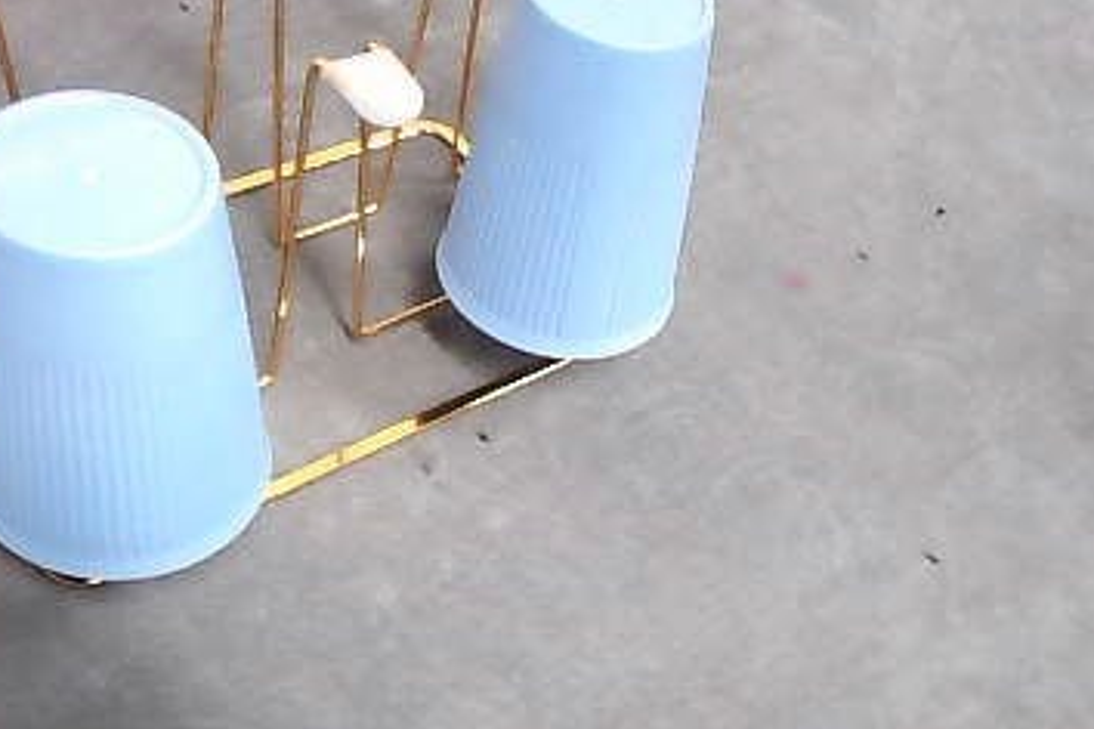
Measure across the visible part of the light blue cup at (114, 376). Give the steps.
Actual size ≈ 12.8 cm
Endpoints: (107, 93), (120, 578)
Size in the image = √((120 - 107)² + (578 - 93)²) = 485 px
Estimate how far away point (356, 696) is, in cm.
42.8
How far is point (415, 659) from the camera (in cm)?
43.9
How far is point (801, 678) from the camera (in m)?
0.47
